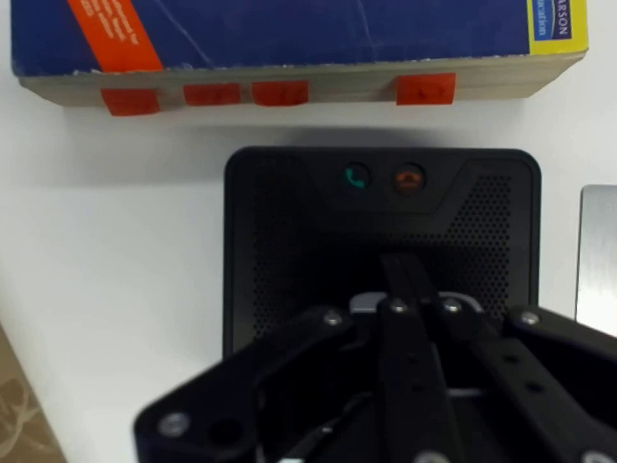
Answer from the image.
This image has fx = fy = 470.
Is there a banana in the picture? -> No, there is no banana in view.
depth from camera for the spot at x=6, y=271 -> 25.3 centimetres.
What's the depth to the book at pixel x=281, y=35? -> 20.2 centimetres.
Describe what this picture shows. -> A black gripper reaches over a black device with green and red phone symbols on a white surface, with a thick blue book above it and part of a silver object at the right edge.
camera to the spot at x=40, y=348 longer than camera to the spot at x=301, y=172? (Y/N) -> Y.
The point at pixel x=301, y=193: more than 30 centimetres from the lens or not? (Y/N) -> N.
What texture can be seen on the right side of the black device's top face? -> It is covered with a pattern of small round holes.
